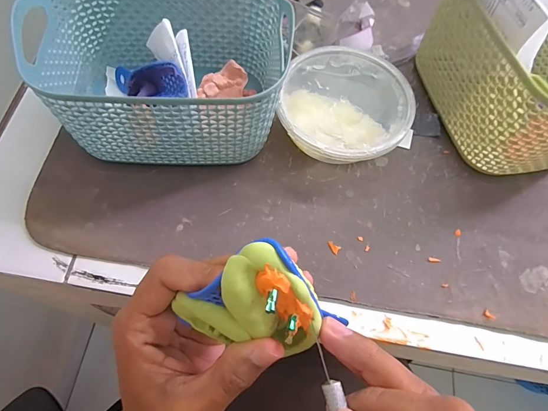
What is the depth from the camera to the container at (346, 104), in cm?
26.8
